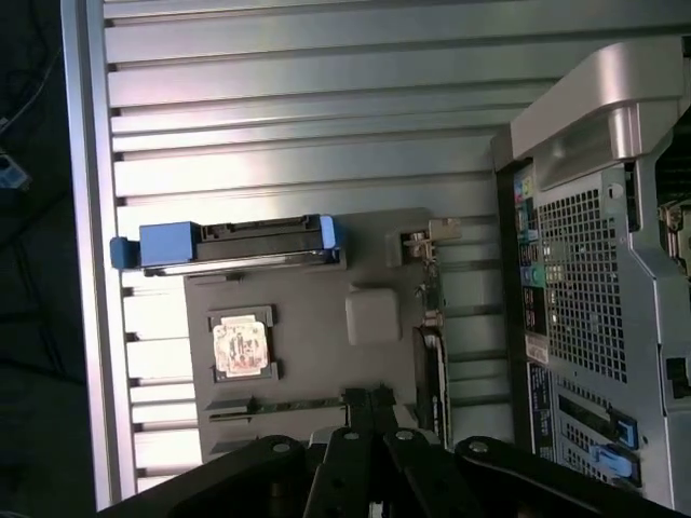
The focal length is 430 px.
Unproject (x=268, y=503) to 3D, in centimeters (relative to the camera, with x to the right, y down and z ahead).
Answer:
(-1.7, 5.4, 9.4)

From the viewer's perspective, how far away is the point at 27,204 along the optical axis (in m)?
1.167

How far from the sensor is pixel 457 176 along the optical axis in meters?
0.375

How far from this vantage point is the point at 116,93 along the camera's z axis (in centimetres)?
37.0

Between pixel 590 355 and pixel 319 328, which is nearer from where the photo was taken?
pixel 590 355

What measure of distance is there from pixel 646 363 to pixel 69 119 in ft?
1.512

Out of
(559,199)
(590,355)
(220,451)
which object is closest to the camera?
(590,355)

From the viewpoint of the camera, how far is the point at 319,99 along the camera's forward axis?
14.72 inches

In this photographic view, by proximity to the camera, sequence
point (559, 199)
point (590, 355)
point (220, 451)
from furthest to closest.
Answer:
point (220, 451), point (559, 199), point (590, 355)

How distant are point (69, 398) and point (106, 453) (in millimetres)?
989

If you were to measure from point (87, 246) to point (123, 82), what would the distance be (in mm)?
147

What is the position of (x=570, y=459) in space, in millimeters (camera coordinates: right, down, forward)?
(179, 154, 333)

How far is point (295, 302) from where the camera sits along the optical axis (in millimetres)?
361

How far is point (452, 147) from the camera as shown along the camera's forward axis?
37.5cm

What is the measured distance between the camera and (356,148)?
0.374 meters

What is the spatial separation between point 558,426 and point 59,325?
1252 millimetres

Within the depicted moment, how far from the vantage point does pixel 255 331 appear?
0.349 m

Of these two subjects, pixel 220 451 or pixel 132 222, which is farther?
pixel 132 222

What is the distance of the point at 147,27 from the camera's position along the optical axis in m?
0.371

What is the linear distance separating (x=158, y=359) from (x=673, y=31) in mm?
535

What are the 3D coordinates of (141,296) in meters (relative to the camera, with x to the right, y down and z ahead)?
(-0.176, 0.028, 0.369)

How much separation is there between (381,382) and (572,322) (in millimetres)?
156

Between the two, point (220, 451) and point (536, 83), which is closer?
point (220, 451)
